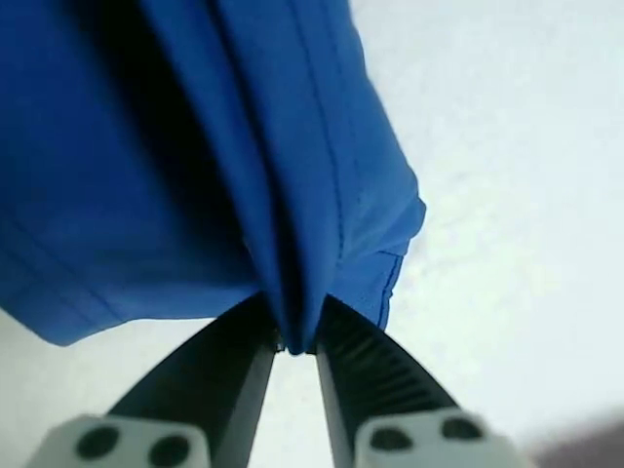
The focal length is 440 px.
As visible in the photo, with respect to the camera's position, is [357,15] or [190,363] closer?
[190,363]

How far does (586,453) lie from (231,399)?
0.208m

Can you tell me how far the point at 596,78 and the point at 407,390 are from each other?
158 mm

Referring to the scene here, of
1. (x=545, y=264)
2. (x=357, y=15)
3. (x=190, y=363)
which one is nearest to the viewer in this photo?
(x=190, y=363)

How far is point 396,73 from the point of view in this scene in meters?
0.162

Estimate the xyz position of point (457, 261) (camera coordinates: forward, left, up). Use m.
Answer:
(0.180, -0.061, -0.013)

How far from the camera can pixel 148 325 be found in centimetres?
16.3

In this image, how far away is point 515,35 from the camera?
16.7cm

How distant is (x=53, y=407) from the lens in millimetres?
162

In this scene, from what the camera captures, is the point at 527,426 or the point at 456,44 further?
the point at 527,426

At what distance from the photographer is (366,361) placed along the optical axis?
0.325ft

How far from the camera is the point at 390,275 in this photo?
0.560 feet

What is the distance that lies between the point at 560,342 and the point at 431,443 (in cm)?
15.5

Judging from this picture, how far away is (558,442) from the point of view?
0.677 ft

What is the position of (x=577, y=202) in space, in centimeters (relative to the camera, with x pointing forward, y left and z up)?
(18.5, -11.2, 1.1)

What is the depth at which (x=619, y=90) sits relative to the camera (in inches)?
7.03

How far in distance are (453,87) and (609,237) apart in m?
0.097

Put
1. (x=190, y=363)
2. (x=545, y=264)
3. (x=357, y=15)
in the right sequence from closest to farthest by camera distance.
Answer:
(x=190, y=363)
(x=357, y=15)
(x=545, y=264)

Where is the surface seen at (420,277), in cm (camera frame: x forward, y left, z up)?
(17.9, -4.6, -2.0)

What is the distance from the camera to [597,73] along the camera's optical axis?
0.175 meters

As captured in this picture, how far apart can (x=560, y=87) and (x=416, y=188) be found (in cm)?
7.0

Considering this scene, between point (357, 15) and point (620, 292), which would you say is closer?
point (357, 15)

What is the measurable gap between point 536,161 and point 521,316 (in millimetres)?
66
